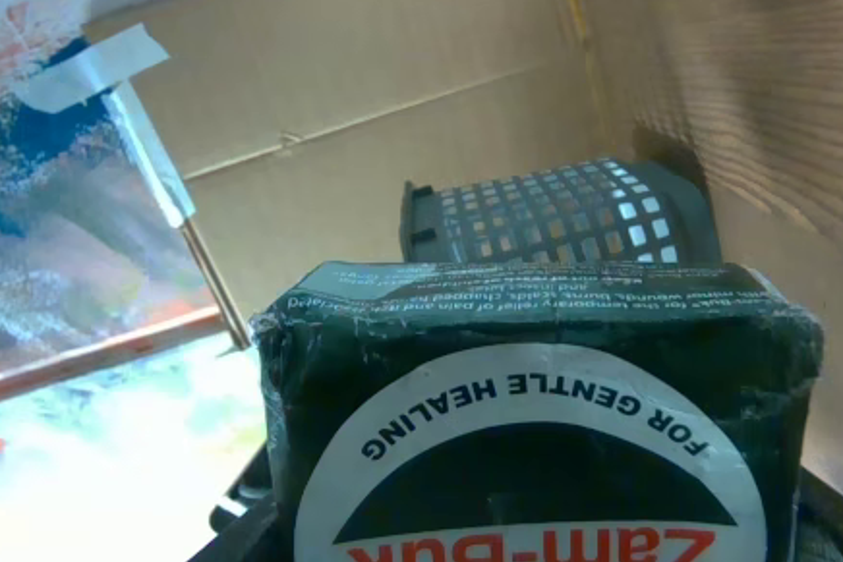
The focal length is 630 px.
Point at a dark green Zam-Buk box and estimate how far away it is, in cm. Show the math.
Pixel: (534, 418)
Opposite edges: (269, 443), (799, 443)
Apparent span = 799 - 269 = 530 px
Actual span ≈ 5.9 cm
Distance from the camera = focal length × actual span / apparent span = 630 × 5.9 / 530 = 7.0 cm
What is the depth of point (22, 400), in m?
1.021
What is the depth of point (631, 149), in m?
0.781
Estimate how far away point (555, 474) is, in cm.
6.9
